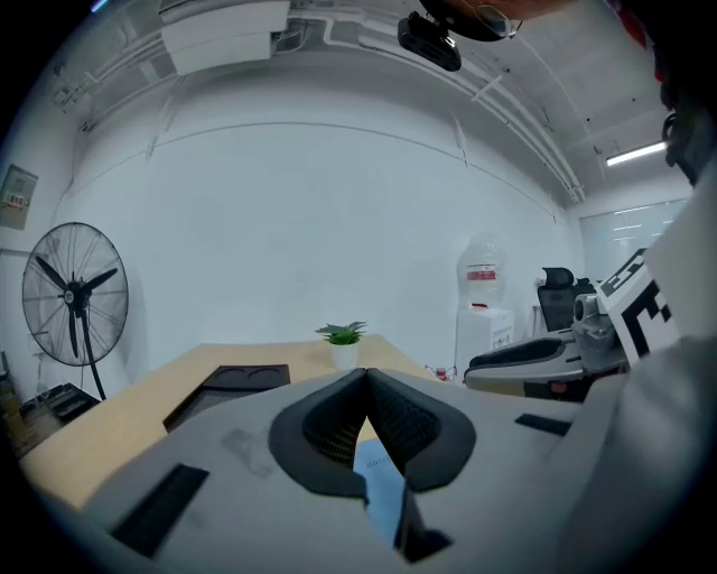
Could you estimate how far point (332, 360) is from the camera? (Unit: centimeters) 60.9 cm
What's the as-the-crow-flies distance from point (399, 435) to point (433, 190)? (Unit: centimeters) 133.5 cm
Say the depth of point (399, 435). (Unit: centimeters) 6.5 cm
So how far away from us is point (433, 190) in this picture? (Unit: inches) 41.5 in
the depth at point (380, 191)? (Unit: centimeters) 94.6 cm
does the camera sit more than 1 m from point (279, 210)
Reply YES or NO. NO
